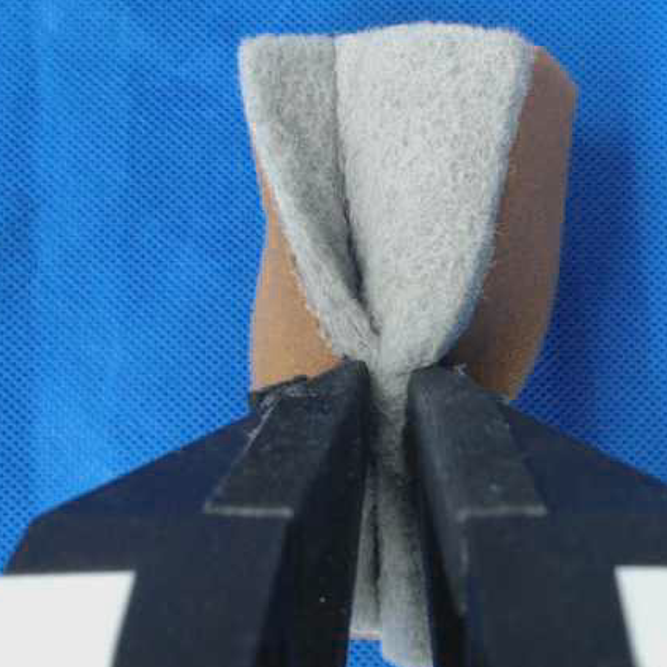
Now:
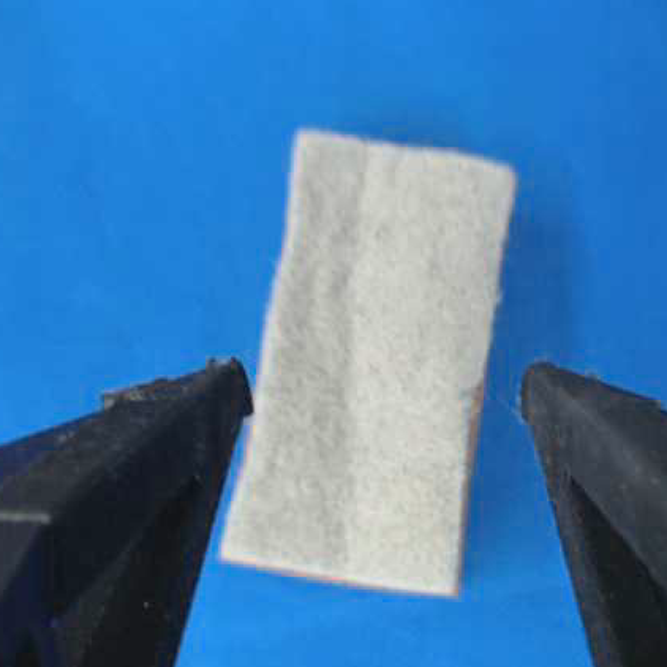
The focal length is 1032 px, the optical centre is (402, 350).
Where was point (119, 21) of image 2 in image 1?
out of view
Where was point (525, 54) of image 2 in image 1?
out of view
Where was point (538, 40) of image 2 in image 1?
out of view
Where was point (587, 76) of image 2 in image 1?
out of view
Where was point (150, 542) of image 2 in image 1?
on the gripper
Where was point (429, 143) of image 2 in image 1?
out of view
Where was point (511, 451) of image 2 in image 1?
out of view
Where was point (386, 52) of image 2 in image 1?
out of view
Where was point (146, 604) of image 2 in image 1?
on the gripper
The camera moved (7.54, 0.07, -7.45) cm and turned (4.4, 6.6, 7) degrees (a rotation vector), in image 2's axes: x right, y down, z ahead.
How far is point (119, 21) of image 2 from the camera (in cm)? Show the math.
Same point in image 1: out of view, so can't triangulate
Depth by eye ~ 28.8 cm
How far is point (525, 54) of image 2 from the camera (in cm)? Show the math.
Same point in image 1: out of view, so can't triangulate
Depth by eye ~ 29.2 cm
